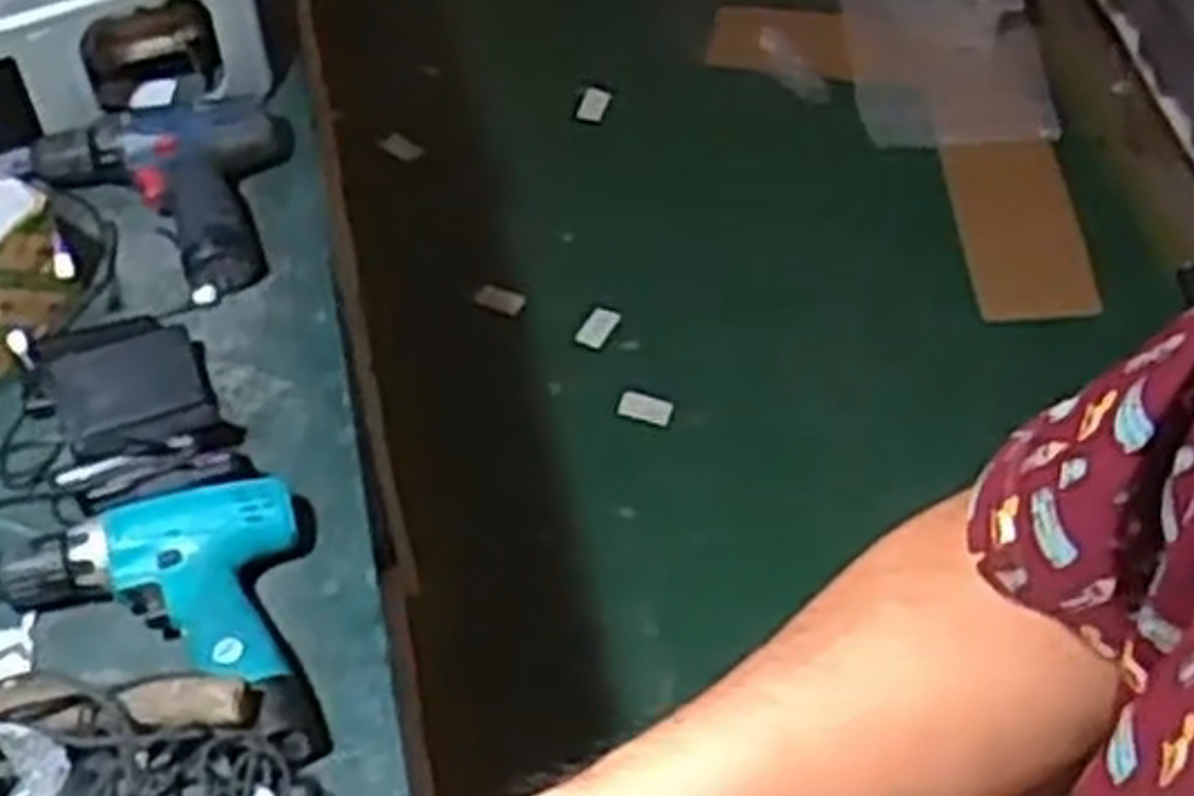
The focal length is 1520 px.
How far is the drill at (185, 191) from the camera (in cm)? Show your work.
Edges: (21, 154), (291, 154)
Real span ≈ 20.4 cm
Span in pixels = 291 − 21 = 270 px
Depth = focal length × real span / span in pixels = 1520 × 20.4 / 270 = 114.8 cm
